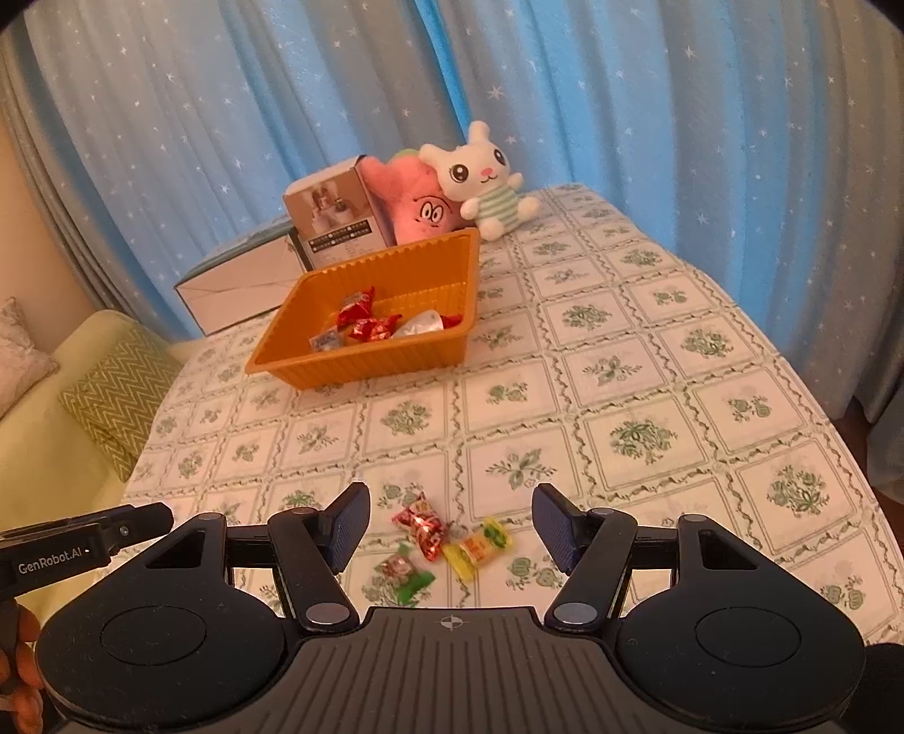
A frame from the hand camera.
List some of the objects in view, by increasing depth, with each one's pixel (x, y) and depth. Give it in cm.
green wrapped candy: [405, 580], 27.6 cm
yellow wrapped candy: [491, 539], 28.0 cm
red wrapped candy: [419, 519], 30.4 cm
red wrapped candy: [372, 329], 52.1 cm
red wrapped candy: [359, 305], 53.7 cm
orange plastic basket: [440, 273], 54.9 cm
white plush rabbit: [477, 174], 57.3 cm
pink plush toy: [411, 193], 62.8 cm
brown cardboard box: [336, 219], 63.3 cm
white box: [250, 276], 66.6 cm
green patterned pillow: [117, 403], 102.1 cm

